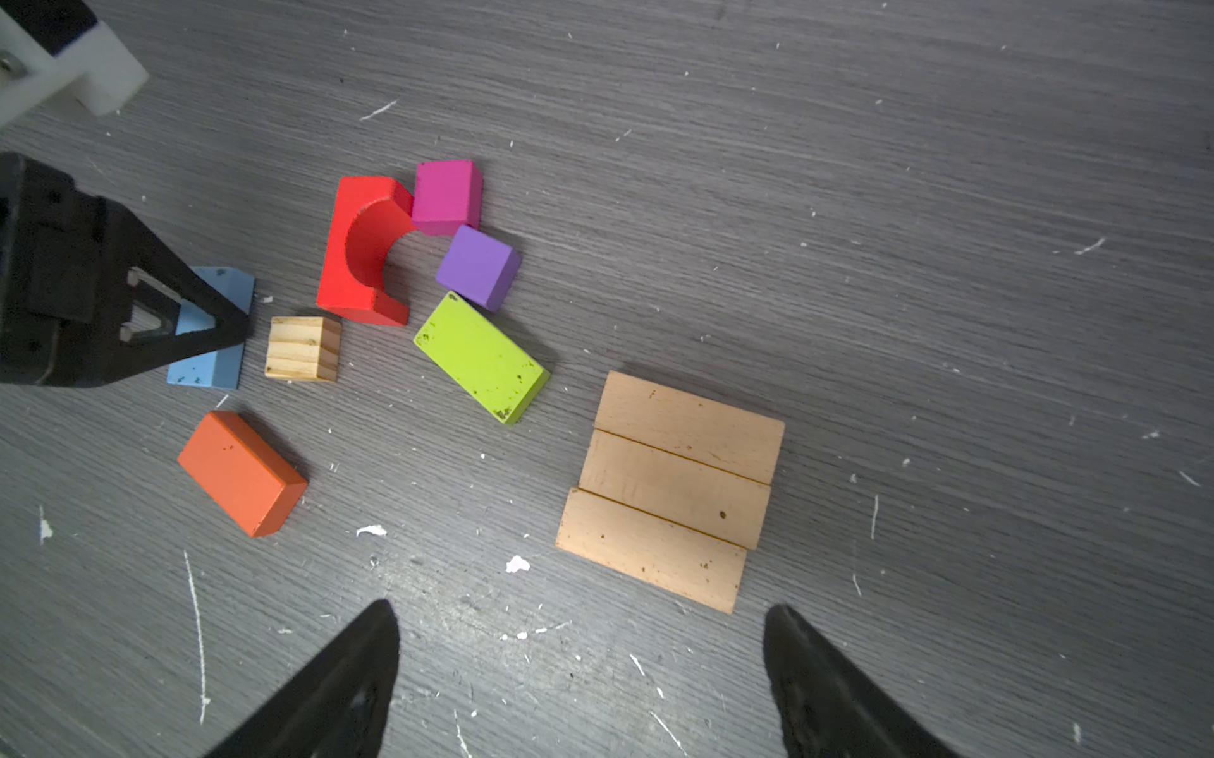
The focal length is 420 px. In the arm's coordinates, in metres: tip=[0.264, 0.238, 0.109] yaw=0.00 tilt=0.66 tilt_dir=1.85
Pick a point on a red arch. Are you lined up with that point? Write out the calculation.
Red arch: at (361, 253)
Spot straight below the gripper: (621, 546)
Error right in the image ~ -0.123 m
Error up in the image ~ 0.127 m
Image right, in the arm's axes = (cos(yaw), sin(yaw)) = (cos(0.00), sin(0.00)) = (1.000, 0.000)
Image up, in the arm's axes = (-sin(yaw), cos(yaw)) = (0.000, 1.000)
Move = error right * image right + error up * image up = -0.123 * (1.000, 0.000) + 0.127 * (0.000, 1.000) = (-0.123, 0.127) m
New position = tip + move = (0.264, 0.238) + (-0.123, 0.127) = (0.141, 0.365) m
Distance to move = sqrt((-0.123)**2 + 0.127**2) = 0.177 m
Lined up (within 0.02 m)? 0.177 >= 0.02, so no
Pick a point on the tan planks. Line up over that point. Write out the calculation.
Tan planks: at (671, 488)
Spot straight below the gripper: (621, 546)
Error right in the image ~ 0.021 m
Error up in the image ~ 0.022 m
Image right, in the arm's axes = (cos(yaw), sin(yaw)) = (cos(0.00), sin(0.00)) = (1.000, 0.000)
Image up, in the arm's axes = (-sin(yaw), cos(yaw)) = (0.000, 1.000)
Move = error right * image right + error up * image up = 0.021 * (1.000, 0.000) + 0.022 * (0.000, 1.000) = (0.021, 0.022) m
New position = tip + move = (0.264, 0.238) + (0.021, 0.022) = (0.285, 0.260) m
Distance to move = sqrt(0.021**2 + 0.022**2) = 0.030 m
Lined up to begin with (within 0.02 m)? 0.030 >= 0.02, so no
